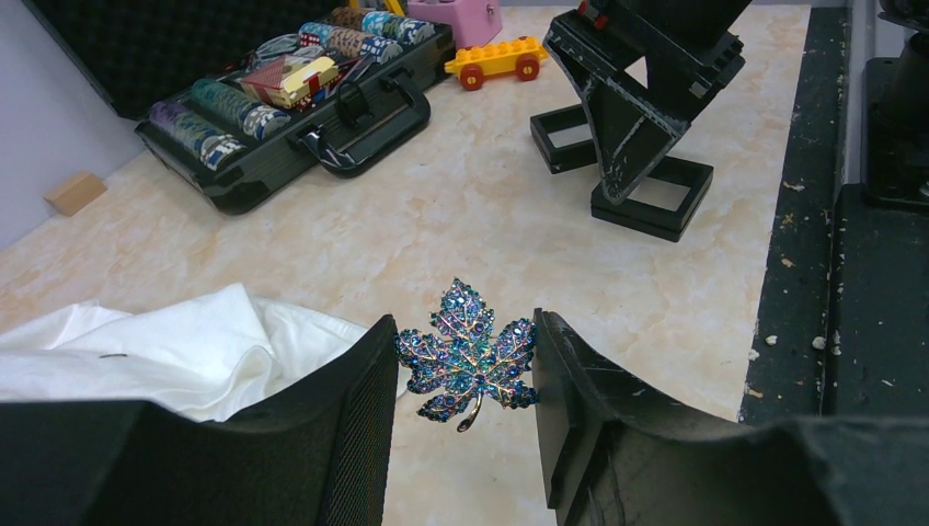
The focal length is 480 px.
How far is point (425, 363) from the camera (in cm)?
13.2
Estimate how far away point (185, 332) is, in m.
0.313
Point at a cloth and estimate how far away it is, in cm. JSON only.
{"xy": [204, 355], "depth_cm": 30.7}
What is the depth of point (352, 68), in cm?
51.0
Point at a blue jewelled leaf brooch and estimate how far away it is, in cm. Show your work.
Pixel: (459, 362)
Endpoints: (412, 372), (534, 326)
Span in the image = √((534 - 412)² + (372 - 326)²) = 130 px
Physical span ≈ 3.7 cm
Distance from the camera = focal length × physical span / span in the image = 480 × 3.7 / 130 = 13.7 cm
